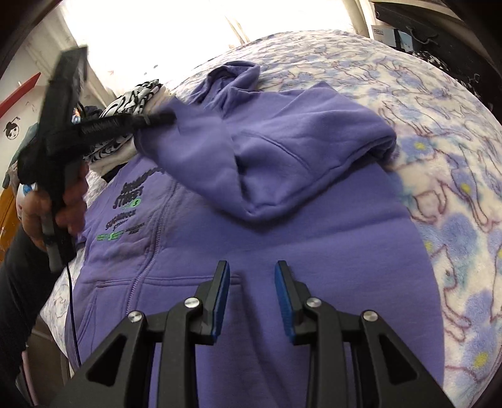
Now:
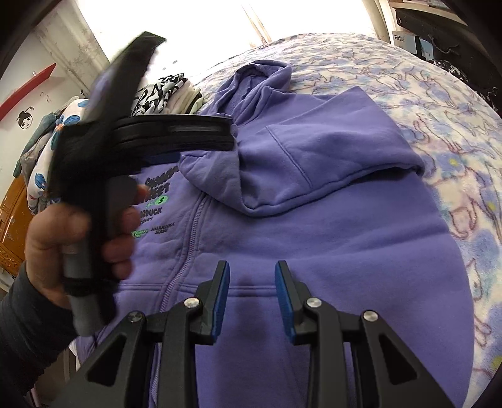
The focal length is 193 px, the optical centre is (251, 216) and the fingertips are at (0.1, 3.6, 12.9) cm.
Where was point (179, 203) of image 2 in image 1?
[150, 204]
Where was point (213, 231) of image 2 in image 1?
[174, 228]
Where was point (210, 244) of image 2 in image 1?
[171, 240]
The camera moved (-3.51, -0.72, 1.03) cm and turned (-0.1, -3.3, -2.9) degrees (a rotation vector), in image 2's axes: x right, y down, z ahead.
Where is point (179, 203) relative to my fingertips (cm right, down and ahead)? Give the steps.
In image 1: (150, 204)
Lens distortion: too large to triangulate
Estimated depth ≈ 26.5 cm
Right of the camera ≈ -10.5 cm
Down from the camera ≈ -1.8 cm
Offset = (right, down, depth) - fingertips = (-10.5, -1.8, 26.5) - (0.1, 3.6, 12.9) = (-10.6, -5.4, 13.6) cm
Would closing now pinch that exact spot? no
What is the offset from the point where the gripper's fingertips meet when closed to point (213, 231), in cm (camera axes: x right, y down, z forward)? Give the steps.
In image 1: (174, 228)
Lens distortion: too large to triangulate
Estimated depth ≈ 20.2 cm
Right of the camera = (x - centre x) · depth / focal length = (213 - 251) · 20.2 / 193 = -4.0 cm
Down from the camera = (y - centre y) · depth / focal length = (231 - 216) · 20.2 / 193 = 1.6 cm
Offset = (right, down, depth) - fingertips = (-4.0, 1.6, 20.2) - (0.1, 3.6, 12.9) = (-4.1, -2.0, 7.3) cm
Would closing now pinch that exact spot? no
